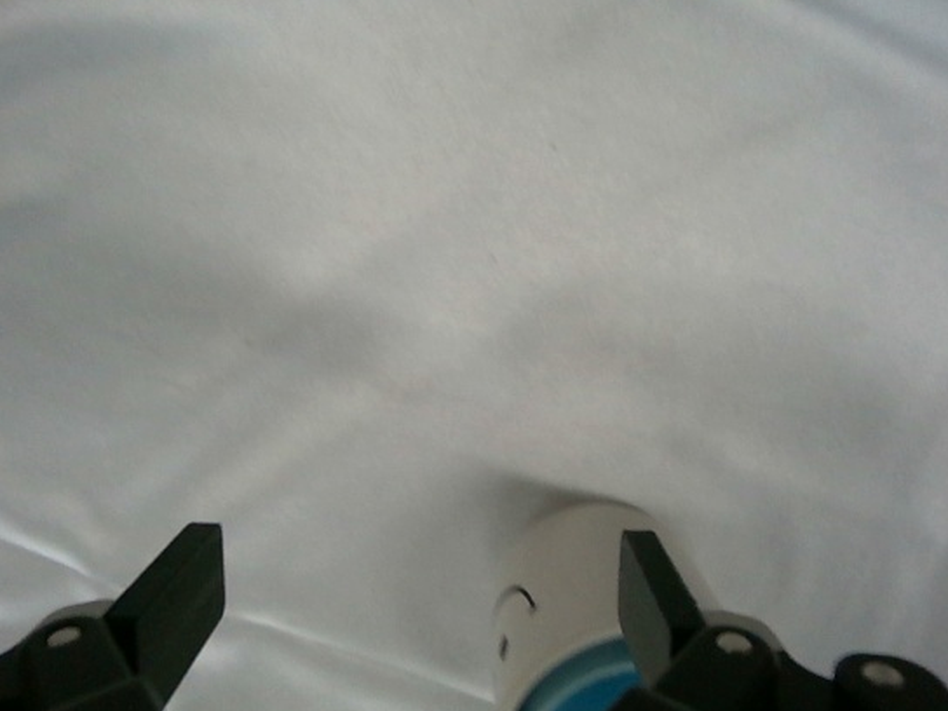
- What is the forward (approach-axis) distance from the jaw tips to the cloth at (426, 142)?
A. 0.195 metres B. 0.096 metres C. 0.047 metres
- B
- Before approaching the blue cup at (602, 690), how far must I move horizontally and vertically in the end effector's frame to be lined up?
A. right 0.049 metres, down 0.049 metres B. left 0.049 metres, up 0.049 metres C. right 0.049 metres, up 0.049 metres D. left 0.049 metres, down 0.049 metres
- A
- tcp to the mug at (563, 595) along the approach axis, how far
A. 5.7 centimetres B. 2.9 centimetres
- A
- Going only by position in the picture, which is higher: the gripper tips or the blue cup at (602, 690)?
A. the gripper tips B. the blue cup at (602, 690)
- A
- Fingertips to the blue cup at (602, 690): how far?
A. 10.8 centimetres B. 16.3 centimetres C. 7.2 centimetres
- C
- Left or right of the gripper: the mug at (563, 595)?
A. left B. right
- B
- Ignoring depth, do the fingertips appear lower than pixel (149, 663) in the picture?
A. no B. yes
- A
